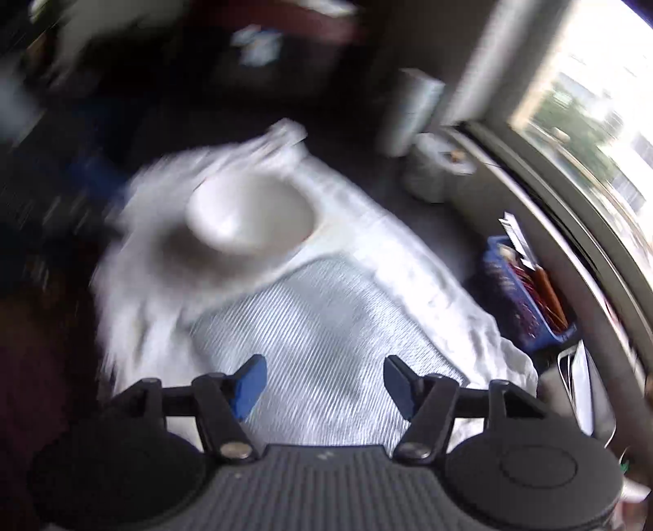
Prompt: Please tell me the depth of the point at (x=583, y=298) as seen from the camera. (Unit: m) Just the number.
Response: 0.320

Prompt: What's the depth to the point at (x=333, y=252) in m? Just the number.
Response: 0.329

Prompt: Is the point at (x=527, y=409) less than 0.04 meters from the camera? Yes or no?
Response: No.

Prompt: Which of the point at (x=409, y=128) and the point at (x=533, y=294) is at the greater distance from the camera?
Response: point at (x=409, y=128)

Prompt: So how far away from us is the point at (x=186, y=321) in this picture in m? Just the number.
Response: 0.229

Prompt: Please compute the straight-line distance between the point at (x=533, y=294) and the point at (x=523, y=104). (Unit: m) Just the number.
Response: 0.386

